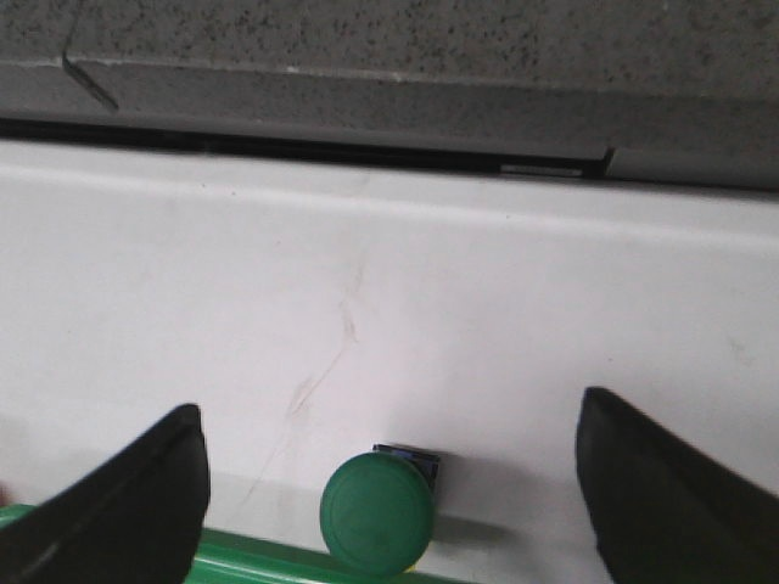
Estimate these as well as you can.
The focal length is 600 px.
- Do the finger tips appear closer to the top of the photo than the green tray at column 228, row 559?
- yes
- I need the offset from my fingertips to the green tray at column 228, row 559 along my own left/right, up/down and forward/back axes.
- 2.7 in left, 4.8 in down and 3.6 in forward
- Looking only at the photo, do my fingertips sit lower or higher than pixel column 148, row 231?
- lower
